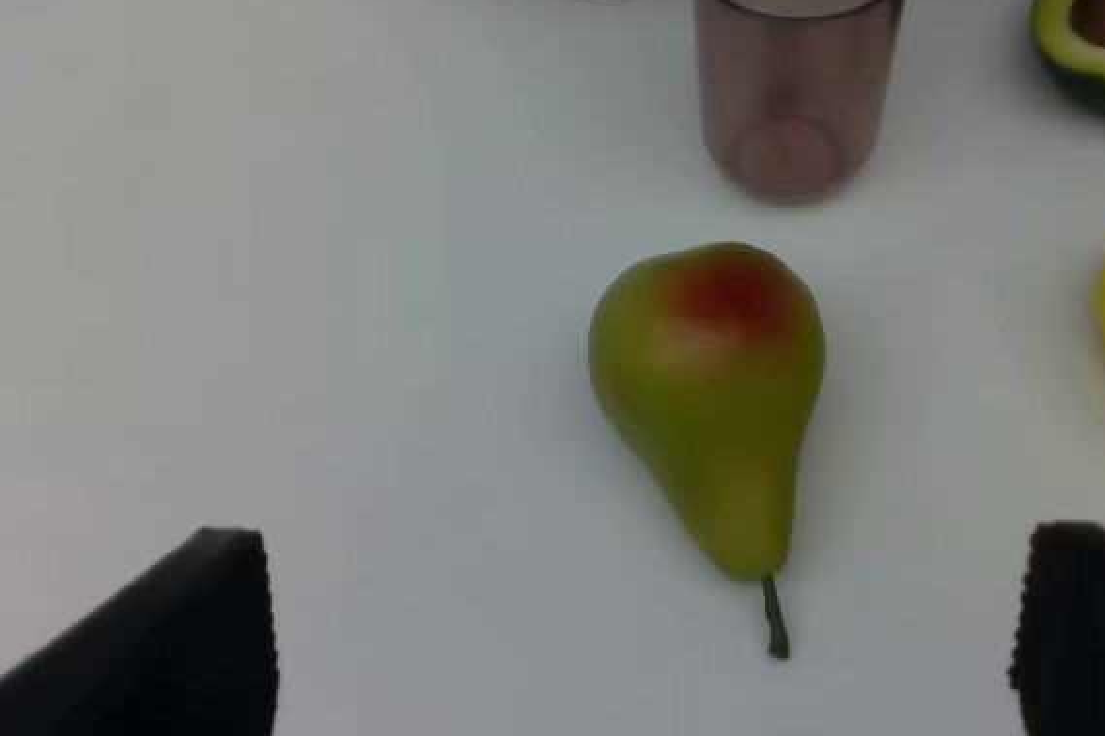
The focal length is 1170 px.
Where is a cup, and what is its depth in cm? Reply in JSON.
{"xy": [799, 37], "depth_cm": 35.4}
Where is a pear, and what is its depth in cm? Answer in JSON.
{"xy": [707, 389], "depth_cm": 33.3}
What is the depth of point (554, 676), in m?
0.34
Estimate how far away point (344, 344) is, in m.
0.41
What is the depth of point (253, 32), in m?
0.50
